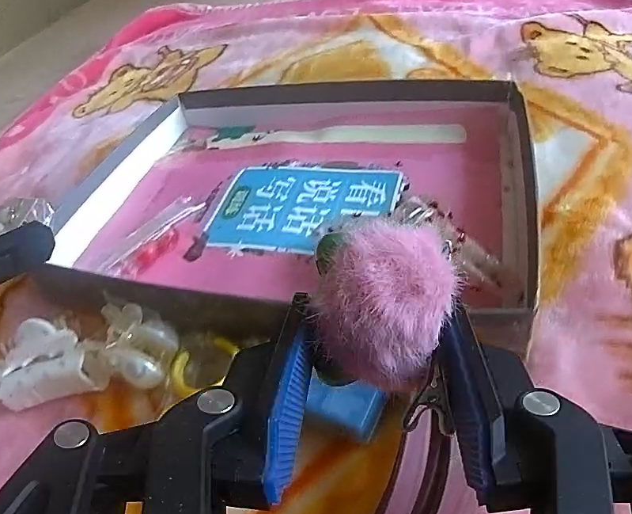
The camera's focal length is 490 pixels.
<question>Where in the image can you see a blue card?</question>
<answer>(346, 405)</answer>
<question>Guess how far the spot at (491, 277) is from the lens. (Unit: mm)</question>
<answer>about 219 mm</answer>
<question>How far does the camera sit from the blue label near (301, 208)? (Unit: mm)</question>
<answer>about 314 mm</answer>
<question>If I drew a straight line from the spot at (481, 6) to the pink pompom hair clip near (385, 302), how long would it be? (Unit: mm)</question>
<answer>about 647 mm</answer>
